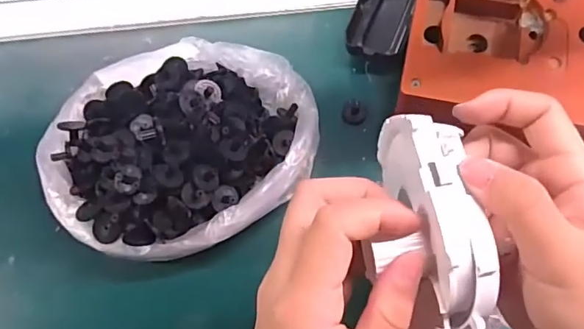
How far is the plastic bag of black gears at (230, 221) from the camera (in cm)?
37.2
